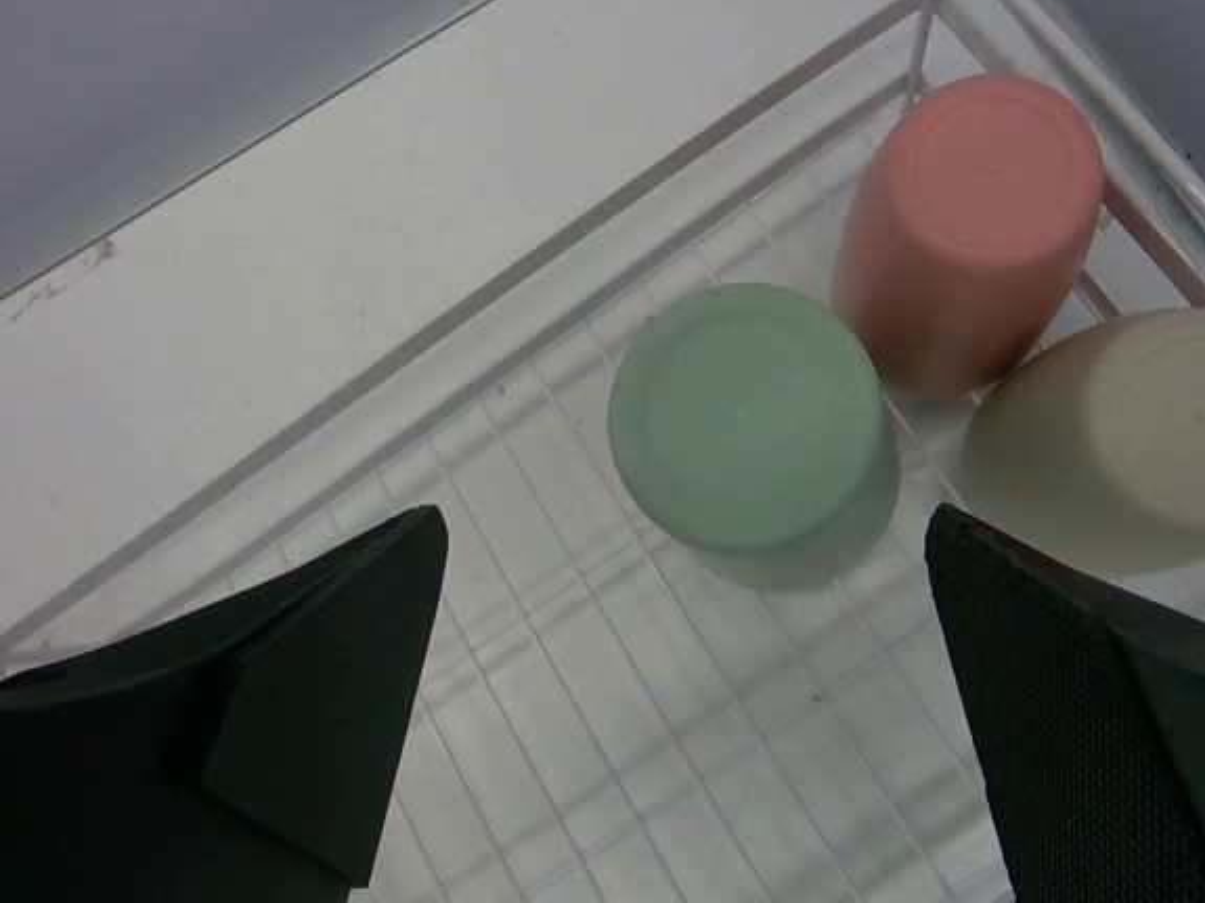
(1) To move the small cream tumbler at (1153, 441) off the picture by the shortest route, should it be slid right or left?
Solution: Right
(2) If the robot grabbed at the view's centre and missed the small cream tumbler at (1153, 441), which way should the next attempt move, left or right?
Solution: Right
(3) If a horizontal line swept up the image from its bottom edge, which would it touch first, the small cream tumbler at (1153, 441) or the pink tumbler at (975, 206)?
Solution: The small cream tumbler
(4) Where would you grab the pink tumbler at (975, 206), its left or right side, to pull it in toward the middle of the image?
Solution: Left
